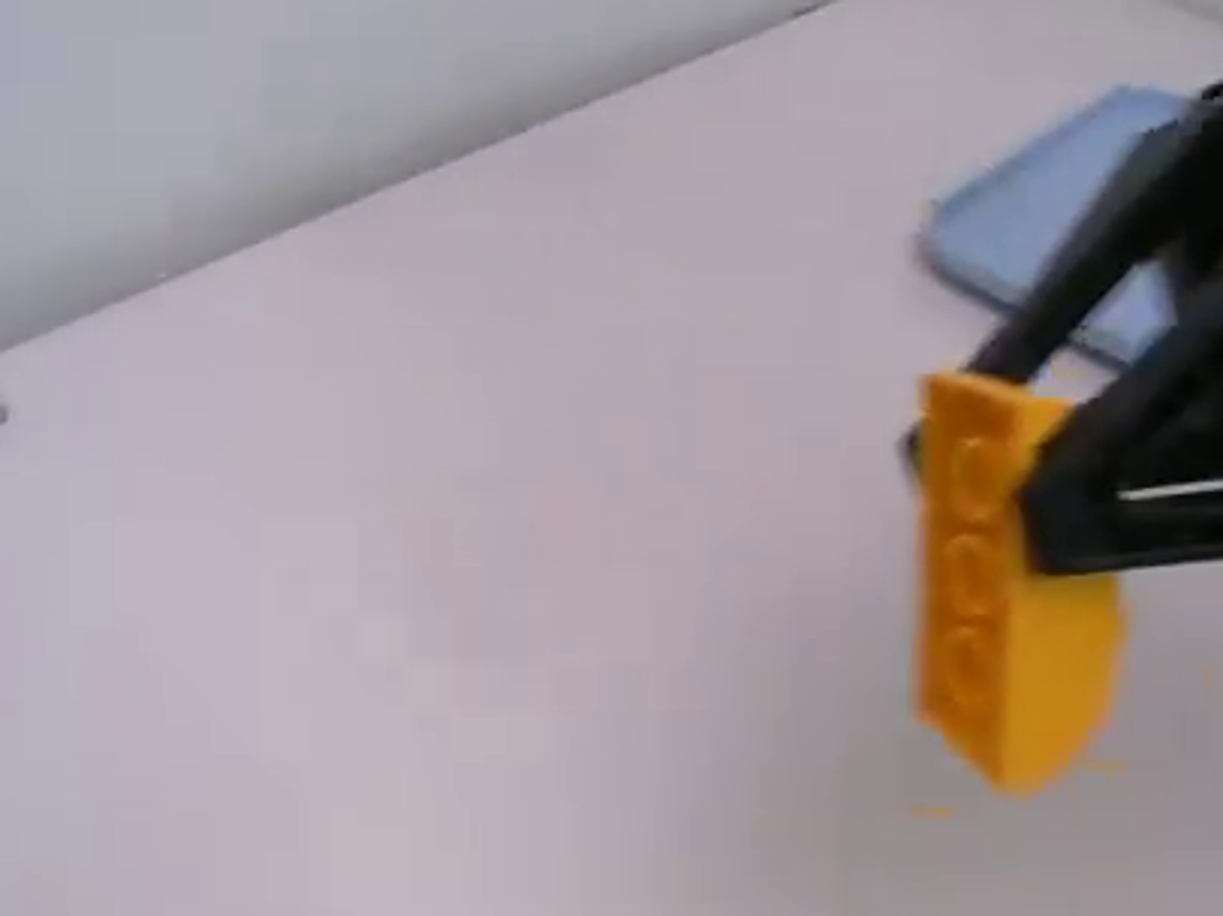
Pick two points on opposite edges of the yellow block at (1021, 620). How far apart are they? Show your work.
Actual span ~ 6.2 cm
Edges: (1019, 791), (1024, 390)
Apparent span = sqrt((1024 - 1019)**2 + (791 - 390)**2) = 401 px
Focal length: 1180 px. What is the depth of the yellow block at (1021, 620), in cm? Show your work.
Distance = focal length * actual span / apparent span = 1180 * 6.2 / 401 = 18.2 cm
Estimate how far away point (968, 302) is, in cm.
49.3
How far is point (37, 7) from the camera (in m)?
0.360
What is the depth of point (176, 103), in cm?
41.6
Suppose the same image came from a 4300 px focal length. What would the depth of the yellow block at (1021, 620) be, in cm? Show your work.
Distance = focal length * actual span / apparent span = 4300 * 6.2 / 401 = 66.5 cm
